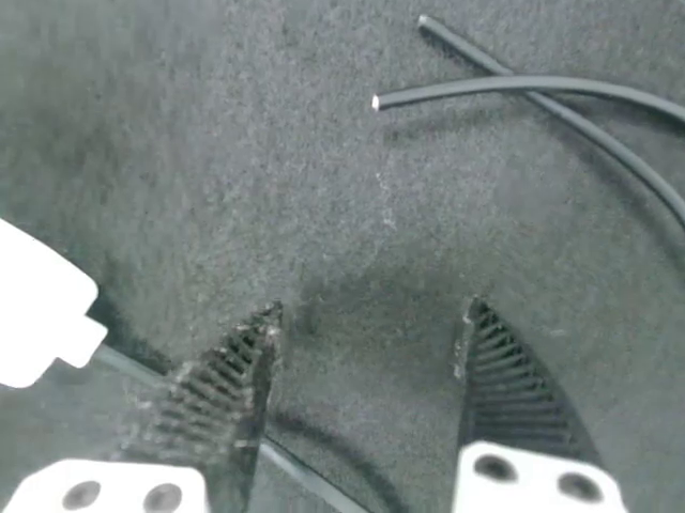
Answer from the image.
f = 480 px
From the viewpoint of this photo, the white block at (32, 305) is 11.4 cm away.
From the camera's viewpoint, the closer of pixel (512, 430) and pixel (493, 87) is pixel (512, 430).
Pixel (326, 73) has a depth from the camera of 11.7 cm.
The actual distance between the white block at (32, 305) and pixel (326, 73) is close to 8.9 cm.
The distance between the lens and pixel (167, 137) is 12.1 cm.
Between pixel (41, 91) and pixel (189, 429), the one that lies farther from the camera is pixel (41, 91).
Looking through the camera, pixel (354, 377) is about 13.8 cm away.
